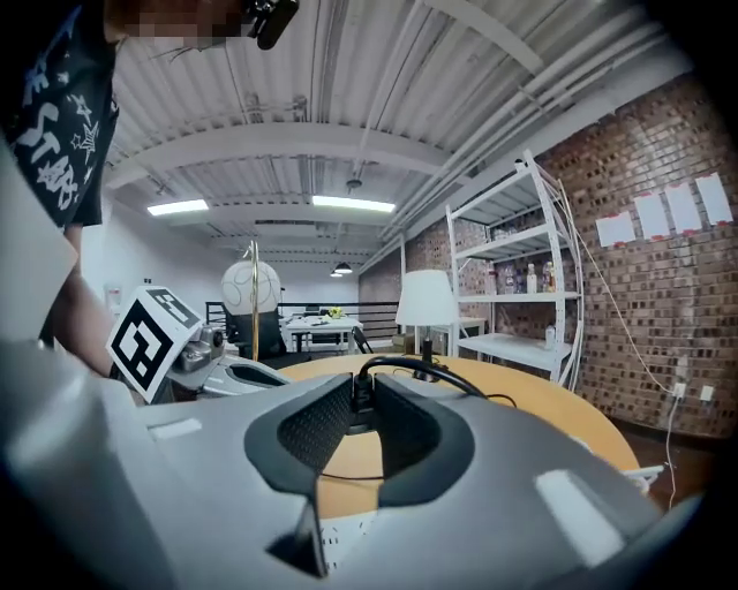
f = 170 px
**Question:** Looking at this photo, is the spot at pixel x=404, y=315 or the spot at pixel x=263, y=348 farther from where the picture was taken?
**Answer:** That's the spot at pixel x=263, y=348.

